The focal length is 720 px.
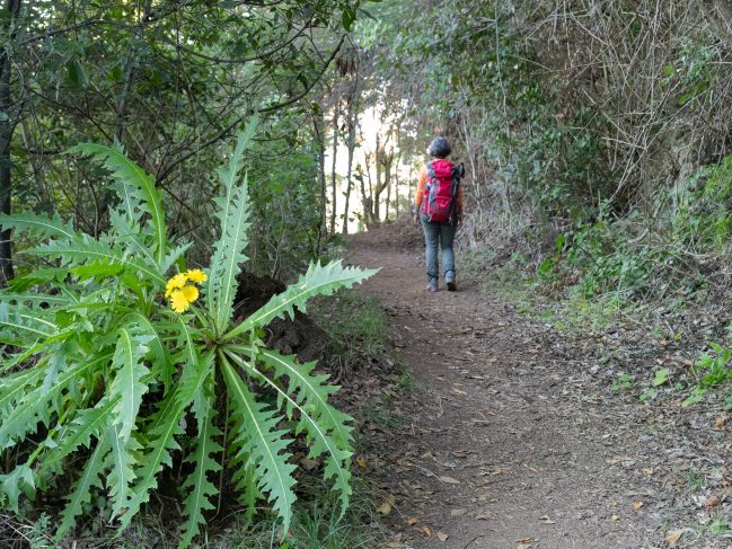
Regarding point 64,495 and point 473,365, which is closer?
point 64,495

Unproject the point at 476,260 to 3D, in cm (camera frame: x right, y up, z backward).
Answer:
(171, 21, -1119)

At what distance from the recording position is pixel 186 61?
4.88m

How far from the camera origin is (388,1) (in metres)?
11.8

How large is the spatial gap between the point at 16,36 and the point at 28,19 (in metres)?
0.13

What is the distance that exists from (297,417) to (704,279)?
4118 millimetres

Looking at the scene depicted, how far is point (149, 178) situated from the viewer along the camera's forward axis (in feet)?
12.5

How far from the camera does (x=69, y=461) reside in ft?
11.1

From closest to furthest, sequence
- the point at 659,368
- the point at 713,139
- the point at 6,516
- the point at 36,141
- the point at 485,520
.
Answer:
the point at 6,516 → the point at 485,520 → the point at 36,141 → the point at 659,368 → the point at 713,139

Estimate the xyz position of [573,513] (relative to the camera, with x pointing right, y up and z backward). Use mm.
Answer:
(1181, -1360, -4118)

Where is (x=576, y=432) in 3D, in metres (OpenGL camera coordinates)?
(1.51, -1.13, -5.19)

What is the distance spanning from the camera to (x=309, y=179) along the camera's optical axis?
313 inches

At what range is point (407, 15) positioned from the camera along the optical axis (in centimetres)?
1065

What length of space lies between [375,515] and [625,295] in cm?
428

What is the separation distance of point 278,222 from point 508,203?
17.1ft

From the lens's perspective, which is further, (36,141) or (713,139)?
(713,139)

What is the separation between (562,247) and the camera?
8853 millimetres

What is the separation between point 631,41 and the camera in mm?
7299

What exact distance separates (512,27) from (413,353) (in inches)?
172

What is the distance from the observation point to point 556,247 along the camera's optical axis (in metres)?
9.24

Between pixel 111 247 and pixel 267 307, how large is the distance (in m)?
1.00

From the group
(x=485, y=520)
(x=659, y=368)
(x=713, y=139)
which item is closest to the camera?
(x=485, y=520)

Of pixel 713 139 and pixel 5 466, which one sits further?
pixel 713 139
